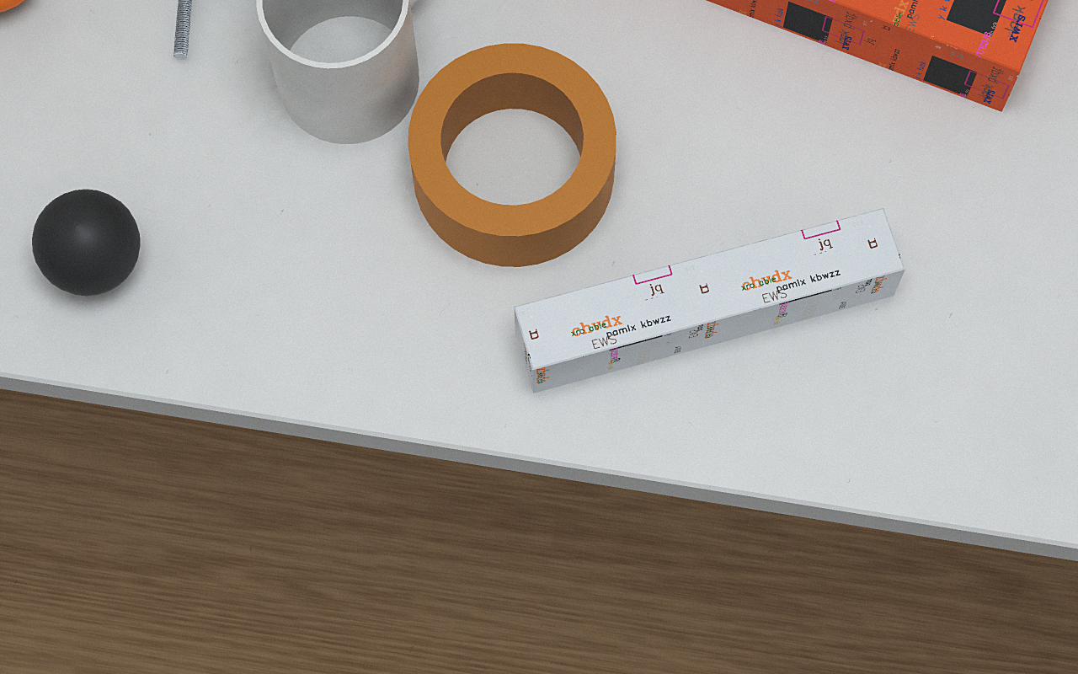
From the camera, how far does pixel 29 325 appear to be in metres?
1.26

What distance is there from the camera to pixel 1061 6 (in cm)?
131.4

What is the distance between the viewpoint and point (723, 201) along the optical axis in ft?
4.20

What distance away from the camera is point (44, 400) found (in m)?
1.99

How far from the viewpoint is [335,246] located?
1272 mm

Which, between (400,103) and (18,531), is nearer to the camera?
(400,103)

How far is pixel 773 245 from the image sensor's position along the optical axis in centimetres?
122.4

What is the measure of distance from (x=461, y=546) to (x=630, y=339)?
0.77 meters

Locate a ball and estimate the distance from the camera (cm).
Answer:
(86,242), 121.5 cm

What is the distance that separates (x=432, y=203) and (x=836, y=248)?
8.42 inches

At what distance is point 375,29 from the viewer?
51.48 inches

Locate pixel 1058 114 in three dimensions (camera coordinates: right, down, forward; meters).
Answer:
(0.288, -0.124, 1.294)

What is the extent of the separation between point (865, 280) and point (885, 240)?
0.081 ft

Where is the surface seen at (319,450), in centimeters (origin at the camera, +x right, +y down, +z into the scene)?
(-18.6, 9.6, 197.5)

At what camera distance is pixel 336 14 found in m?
1.31

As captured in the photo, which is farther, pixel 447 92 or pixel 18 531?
pixel 18 531

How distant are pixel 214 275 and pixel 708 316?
27.1cm
